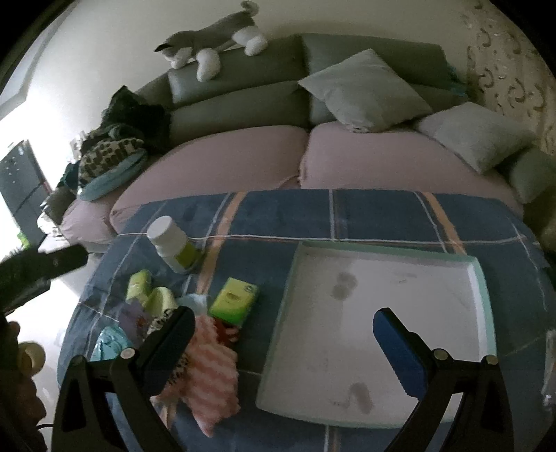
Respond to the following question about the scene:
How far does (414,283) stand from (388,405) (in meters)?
0.166

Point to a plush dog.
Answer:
[212, 45]

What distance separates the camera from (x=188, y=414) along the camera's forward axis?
0.164 m

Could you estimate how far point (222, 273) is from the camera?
319 millimetres

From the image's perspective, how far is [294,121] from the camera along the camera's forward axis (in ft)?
2.887

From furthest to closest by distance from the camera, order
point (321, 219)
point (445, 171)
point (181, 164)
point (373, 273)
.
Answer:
point (181, 164) → point (445, 171) → point (321, 219) → point (373, 273)

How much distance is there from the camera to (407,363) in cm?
6.1

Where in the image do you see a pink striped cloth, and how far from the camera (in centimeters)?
[210, 374], 16.4 centimeters

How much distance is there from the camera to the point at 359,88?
62.5 centimetres

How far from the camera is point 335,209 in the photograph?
38.4 cm

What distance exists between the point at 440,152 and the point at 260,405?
2.428 feet

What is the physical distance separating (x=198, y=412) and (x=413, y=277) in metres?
0.314

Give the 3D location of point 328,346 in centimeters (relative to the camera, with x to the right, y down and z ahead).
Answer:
(5.8, 13.7, 21.2)

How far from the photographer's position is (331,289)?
0.871ft

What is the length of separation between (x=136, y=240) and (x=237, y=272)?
0.285 metres

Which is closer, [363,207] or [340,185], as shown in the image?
[363,207]

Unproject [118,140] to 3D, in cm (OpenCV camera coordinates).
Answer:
(-79.2, -44.6, 78.7)

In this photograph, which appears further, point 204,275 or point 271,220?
point 271,220

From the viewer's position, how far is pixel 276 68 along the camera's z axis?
0.818 meters
